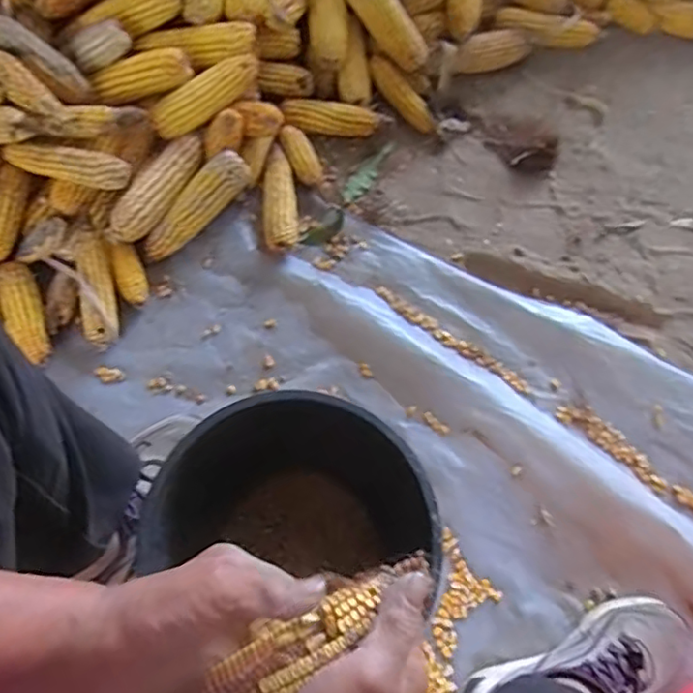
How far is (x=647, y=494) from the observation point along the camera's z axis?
0.637m

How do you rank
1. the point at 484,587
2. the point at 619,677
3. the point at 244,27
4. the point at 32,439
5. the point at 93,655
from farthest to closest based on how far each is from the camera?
the point at 244,27 → the point at 484,587 → the point at 619,677 → the point at 32,439 → the point at 93,655

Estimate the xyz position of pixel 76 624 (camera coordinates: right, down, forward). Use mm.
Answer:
(-126, 130, 283)

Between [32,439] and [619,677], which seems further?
[619,677]

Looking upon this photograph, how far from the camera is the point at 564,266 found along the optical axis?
0.749m

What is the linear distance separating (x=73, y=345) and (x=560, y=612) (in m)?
0.604

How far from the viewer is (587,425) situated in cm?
69.5

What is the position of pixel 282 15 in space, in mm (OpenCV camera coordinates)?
(-77, -396, 726)

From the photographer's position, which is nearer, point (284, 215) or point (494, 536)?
point (494, 536)

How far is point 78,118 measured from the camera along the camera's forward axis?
65.8 cm

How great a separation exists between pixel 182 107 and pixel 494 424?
51.4 cm

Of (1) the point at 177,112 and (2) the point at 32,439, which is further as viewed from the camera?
(1) the point at 177,112

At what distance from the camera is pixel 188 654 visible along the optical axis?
0.311 meters

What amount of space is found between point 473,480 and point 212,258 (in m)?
0.409

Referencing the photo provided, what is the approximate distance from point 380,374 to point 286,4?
45.8 centimetres

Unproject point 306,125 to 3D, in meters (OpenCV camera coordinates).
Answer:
(-0.052, -0.286, 0.786)

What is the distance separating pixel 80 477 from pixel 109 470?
0.050 m

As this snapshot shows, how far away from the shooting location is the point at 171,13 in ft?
2.308

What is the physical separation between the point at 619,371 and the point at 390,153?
1.290 ft

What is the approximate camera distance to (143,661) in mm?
293

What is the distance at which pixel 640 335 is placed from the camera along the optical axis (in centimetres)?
72.5

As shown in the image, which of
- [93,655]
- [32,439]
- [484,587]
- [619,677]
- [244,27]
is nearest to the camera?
[93,655]

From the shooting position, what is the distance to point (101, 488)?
0.512 meters
